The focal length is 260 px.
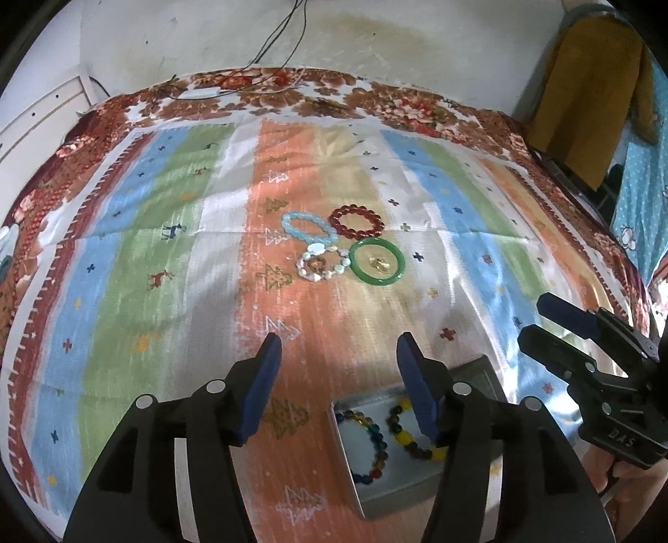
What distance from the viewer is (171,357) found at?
7.72 inches

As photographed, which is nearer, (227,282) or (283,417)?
(283,417)

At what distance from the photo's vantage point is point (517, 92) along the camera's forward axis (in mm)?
807

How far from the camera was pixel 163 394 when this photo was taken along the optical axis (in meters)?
0.173

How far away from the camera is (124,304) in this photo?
21.4cm

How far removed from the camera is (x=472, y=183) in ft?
1.770

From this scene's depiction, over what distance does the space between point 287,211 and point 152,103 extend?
2.458 ft

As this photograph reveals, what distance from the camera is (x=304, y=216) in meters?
0.350

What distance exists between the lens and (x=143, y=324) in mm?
207

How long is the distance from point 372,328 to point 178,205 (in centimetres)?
32.3

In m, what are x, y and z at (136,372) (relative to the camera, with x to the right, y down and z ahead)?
(-0.193, 0.092, 0.176)

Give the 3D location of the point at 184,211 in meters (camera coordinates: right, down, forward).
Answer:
(-0.222, -0.093, 0.313)

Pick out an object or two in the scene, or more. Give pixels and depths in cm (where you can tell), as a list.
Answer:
- dark red bracelet (356,222)
- white shell bracelet (322,263)
- small gold charm (378,263): 32.1 cm
- striped bedspread (175,234): 28.6 cm
- pale blue bracelet (307,228)

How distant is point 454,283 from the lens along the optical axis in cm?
32.4

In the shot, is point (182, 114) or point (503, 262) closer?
point (503, 262)

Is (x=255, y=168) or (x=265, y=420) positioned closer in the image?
(x=265, y=420)

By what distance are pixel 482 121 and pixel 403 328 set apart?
3.440 feet

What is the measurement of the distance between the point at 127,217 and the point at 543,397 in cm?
64.6
